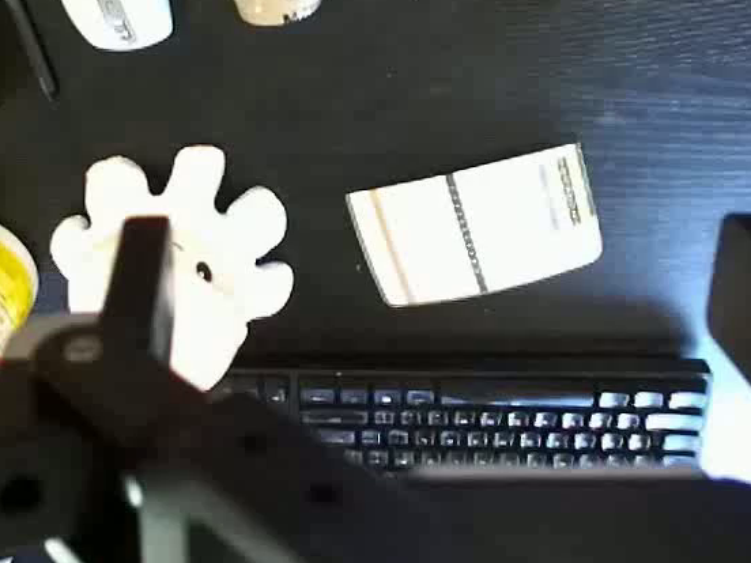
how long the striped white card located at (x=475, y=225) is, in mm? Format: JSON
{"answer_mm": 153}
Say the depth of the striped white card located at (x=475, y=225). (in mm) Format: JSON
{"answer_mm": 654}
